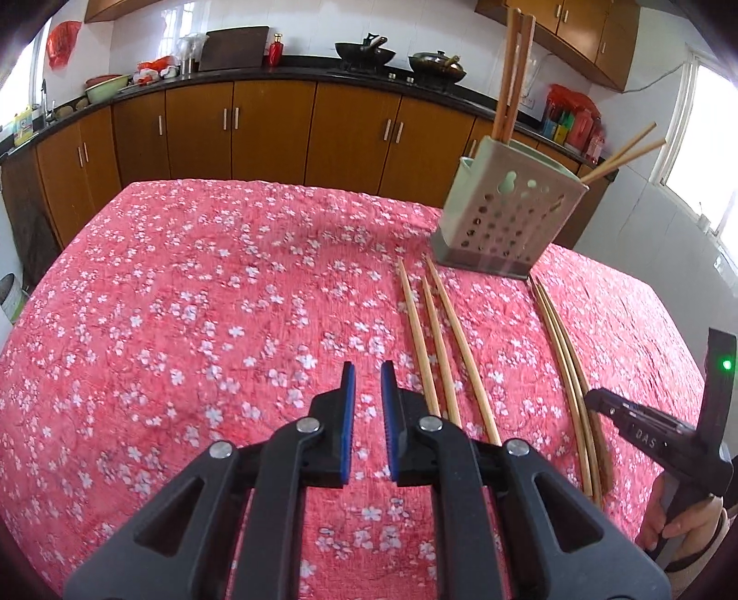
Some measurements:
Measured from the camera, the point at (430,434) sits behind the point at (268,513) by 0.028 m.
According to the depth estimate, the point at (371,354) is 0.200 m from the camera.
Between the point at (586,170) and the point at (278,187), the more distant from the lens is the point at (586,170).
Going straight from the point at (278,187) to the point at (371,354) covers 0.257 m.
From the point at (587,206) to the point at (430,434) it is 2.142 m.
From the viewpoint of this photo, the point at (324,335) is 0.203 m away.
